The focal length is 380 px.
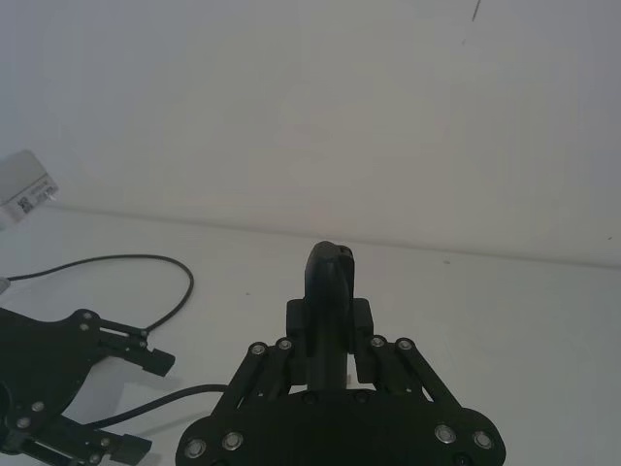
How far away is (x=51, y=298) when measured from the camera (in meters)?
0.46

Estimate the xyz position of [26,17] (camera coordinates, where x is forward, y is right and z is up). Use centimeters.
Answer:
(52.8, -39.2, 30.0)

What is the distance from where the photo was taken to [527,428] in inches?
12.33

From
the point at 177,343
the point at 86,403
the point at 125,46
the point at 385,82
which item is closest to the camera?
the point at 86,403

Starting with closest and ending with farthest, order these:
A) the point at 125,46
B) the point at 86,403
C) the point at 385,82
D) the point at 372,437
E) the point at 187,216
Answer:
the point at 372,437 < the point at 86,403 < the point at 385,82 < the point at 125,46 < the point at 187,216

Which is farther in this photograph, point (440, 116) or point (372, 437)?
point (440, 116)

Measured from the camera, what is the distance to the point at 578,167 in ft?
1.50

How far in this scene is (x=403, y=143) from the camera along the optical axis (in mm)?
493

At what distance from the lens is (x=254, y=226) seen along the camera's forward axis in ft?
1.97

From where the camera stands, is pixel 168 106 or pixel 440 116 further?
pixel 168 106

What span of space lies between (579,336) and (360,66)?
387mm

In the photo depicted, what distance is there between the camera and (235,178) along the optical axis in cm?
57.2

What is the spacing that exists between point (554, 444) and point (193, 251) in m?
0.45

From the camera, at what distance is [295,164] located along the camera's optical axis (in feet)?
1.77

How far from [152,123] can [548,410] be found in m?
0.59

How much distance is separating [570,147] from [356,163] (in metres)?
0.26

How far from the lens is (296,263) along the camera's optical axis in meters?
0.51

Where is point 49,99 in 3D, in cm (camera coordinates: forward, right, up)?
(58.1, -39.7, 20.5)

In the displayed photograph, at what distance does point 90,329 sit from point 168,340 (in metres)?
0.16

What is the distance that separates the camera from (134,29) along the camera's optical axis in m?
0.50

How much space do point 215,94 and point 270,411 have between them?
0.49m

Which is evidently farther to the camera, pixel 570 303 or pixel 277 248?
pixel 277 248

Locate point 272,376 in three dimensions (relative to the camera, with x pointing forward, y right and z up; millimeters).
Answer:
(135, -13, -51)
